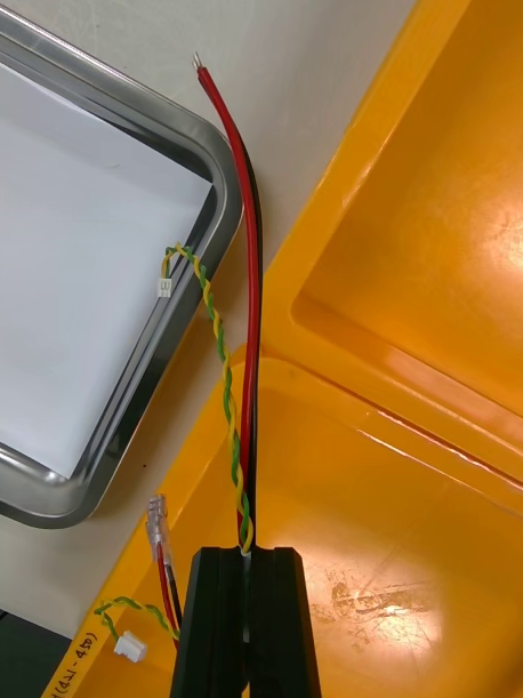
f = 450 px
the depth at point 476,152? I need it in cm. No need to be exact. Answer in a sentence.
I'd estimate 24 centimetres.
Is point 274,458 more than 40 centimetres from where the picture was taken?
no
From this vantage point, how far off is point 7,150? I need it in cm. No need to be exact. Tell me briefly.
Somewhere near 24 centimetres.
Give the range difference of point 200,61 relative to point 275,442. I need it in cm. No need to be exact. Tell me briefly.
Roughly -6 centimetres.
